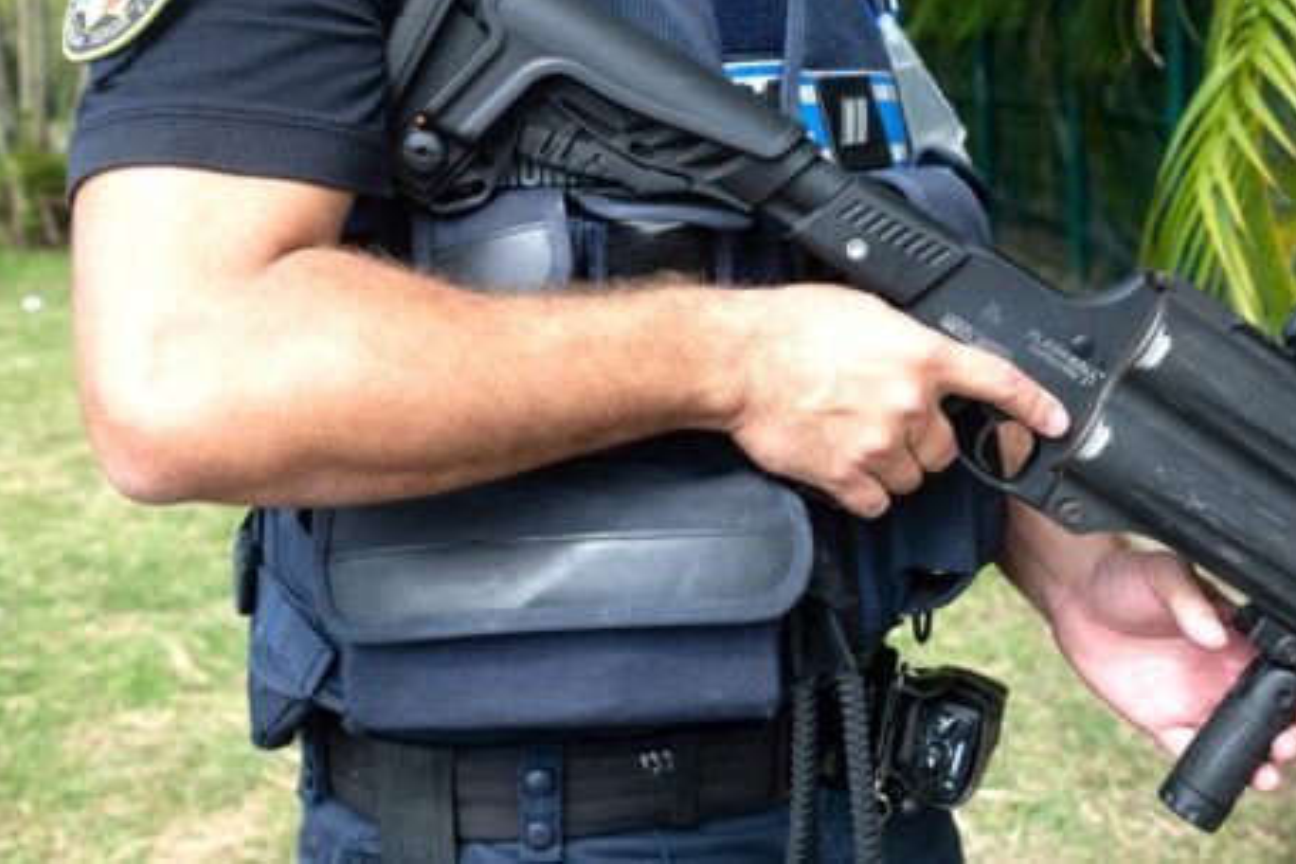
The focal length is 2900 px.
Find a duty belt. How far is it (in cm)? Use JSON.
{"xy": [586, 777], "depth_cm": 134.5}
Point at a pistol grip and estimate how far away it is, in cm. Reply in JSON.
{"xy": [1234, 743], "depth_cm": 142.3}
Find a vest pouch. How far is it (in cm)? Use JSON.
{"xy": [567, 595], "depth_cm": 129.9}
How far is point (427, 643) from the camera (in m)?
1.304
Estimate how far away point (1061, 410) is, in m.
1.345
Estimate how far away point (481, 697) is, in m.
1.301
